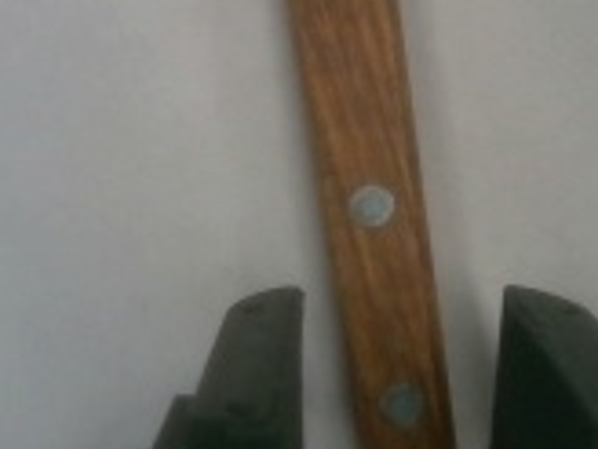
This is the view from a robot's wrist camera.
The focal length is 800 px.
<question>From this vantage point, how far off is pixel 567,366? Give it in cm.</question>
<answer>7.6 cm</answer>
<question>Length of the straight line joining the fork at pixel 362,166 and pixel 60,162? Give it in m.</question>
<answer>0.048 m</answer>
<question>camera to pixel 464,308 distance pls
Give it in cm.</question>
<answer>11.6 cm</answer>
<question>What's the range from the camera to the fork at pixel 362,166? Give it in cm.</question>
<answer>10.8 cm</answer>
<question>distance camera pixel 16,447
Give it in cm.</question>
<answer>12.1 cm</answer>
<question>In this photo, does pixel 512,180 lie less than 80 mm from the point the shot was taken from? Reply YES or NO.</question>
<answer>NO</answer>
